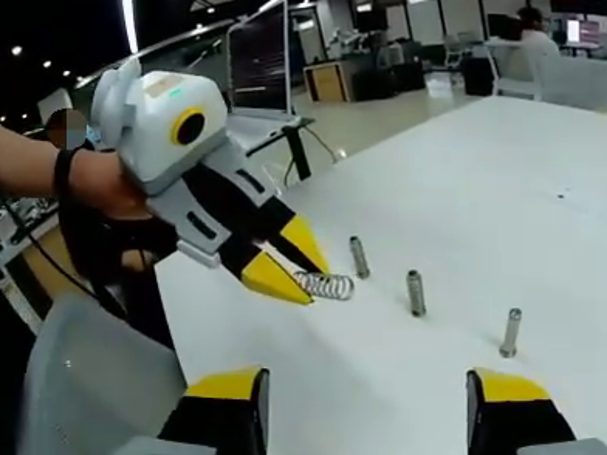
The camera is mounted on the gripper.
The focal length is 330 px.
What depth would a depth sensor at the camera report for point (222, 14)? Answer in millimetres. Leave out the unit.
5028

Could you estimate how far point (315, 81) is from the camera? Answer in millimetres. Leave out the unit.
5183

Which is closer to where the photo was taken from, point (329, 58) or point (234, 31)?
point (234, 31)

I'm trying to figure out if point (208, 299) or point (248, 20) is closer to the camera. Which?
point (208, 299)

